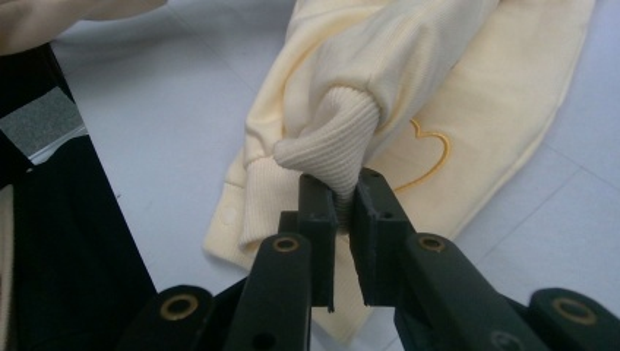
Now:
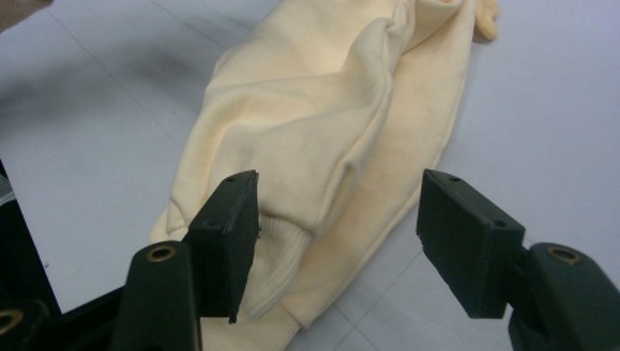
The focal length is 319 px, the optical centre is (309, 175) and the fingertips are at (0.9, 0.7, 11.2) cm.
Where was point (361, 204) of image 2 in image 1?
[465, 159]
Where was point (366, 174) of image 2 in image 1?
[466, 128]
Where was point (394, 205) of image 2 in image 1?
[502, 164]
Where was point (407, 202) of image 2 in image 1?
[516, 163]
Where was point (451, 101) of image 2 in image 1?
[569, 56]
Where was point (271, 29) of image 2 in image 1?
out of view
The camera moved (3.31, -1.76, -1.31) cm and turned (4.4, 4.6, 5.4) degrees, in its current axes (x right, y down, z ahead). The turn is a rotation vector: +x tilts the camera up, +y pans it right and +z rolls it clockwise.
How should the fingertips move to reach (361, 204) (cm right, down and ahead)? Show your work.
In image 1: (465, 159)
Lens distortion: small
With the camera's turn undone = (465, 159) rotated by (-4.4, -4.6, -5.4) degrees = (433, 171)
Shift in x = 433 - 361 = 72 px
Pixels from centre = 433 - 309 = 124 px
Depth = (focal length * move right - pixels from centre * move ahead) / shift = (319 * 3.31 - 124 * (-1.31)) / 72 = (1055.89 - (-162.44)) / 72 = 1218.33 / 72 = 16.9 cm
Right of the camera = (x - centre x) * depth / focal length = (361 - 309) * 16.9 / 319 = 2.8 cm
Down from the camera = (y - centre y) * depth / focal length = (204 - 175) * 16.9 / 319 = 1.5 cm
Offset = (right, down, depth) - fingertips = (2.8, 1.5, 16.9) - (0.9, 0.7, 11.2) = (1.9, 0.8, 5.7) cm
Would closing now pinch that exact spot? no
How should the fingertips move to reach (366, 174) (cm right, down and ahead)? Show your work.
In image 1: (466, 128)
Lens distortion: small
With the camera's turn undone = (466, 128) rotated by (-4.4, -4.6, -5.4) degrees = (430, 141)
Shift in x = 430 - 366 = 64 px
Pixels from centre = 430 - 309 = 121 px
Depth = (focal length * move right - pixels from centre * move ahead) / shift = (319 * 3.31 - 121 * (-1.31)) / 64 = (1055.89 - (-158.51)) / 64 = 1214.4 / 64 = 19.0 cm
Right of the camera = (x - centre x) * depth / focal length = (366 - 309) * 19.0 / 319 = 3.4 cm
Down from the camera = (y - centre y) * depth / focal length = (174 - 175) * 19.0 / 319 = -0.1 cm
Offset = (right, down, depth) - fingertips = (3.4, -0.1, 19.0) - (0.9, 0.7, 11.2) = (2.5, -0.8, 7.8) cm
Would closing now pinch that exact spot? no
